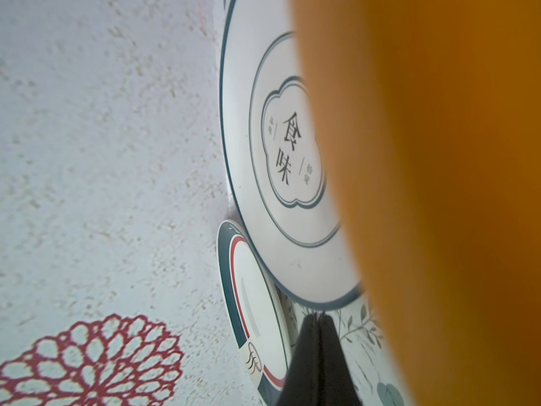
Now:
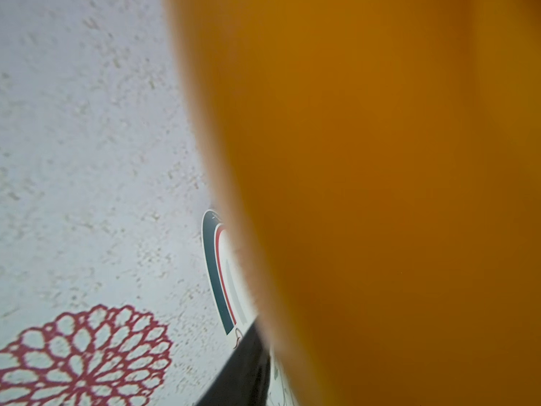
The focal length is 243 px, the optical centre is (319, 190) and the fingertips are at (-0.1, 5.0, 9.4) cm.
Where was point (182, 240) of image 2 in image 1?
[196, 250]
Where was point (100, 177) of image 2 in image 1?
[119, 185]
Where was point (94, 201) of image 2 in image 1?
[112, 209]
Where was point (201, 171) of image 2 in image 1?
[218, 180]
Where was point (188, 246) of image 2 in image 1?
[203, 255]
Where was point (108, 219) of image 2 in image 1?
[125, 227]
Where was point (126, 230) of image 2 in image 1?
[142, 239]
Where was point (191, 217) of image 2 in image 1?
[207, 226]
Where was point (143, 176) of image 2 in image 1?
[161, 184]
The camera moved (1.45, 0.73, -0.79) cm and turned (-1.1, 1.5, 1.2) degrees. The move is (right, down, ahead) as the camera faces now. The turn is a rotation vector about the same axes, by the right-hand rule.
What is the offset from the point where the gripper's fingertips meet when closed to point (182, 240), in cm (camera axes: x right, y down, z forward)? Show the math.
Match in image 1: (196, 250)
Lens distortion: small
Corrected for the turn = (196, 250) rotated by (1.1, -1.5, -1.2) degrees = (190, 249)
Parallax in y = 249 - 240 = 9 px, too small to triangulate
Depth by eye ≈ 30.0 cm
Right of the camera ≈ -17.1 cm
Down from the camera ≈ 5.8 cm
Offset = (right, down, depth) - fingertips = (-17.1, 5.8, 30.0) - (-0.1, 5.0, 9.4) = (-17.0, 0.8, 20.6) cm
Between the fingers? no
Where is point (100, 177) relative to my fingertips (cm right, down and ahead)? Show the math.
Match in image 1: (119, 185)
Lens distortion: small
Corrected for the turn = (119, 185) rotated by (1.1, -1.5, -1.2) degrees = (108, 185)
Parallax in x = 108 - 100 = 8 px, too small to triangulate
Depth by eye ≈ 23.8 cm
Right of the camera ≈ -21.6 cm
Down from the camera ≈ -1.2 cm
Offset = (right, down, depth) - fingertips = (-21.6, -1.2, 23.8) - (-0.1, 5.0, 9.4) = (-21.5, -6.2, 14.4) cm
Between the fingers? no
